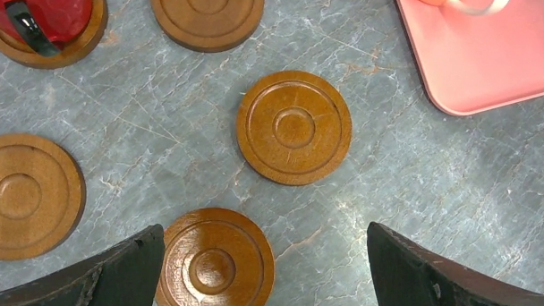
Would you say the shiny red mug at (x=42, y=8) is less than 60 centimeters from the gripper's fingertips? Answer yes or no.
yes
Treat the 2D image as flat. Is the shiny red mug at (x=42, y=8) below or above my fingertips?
above
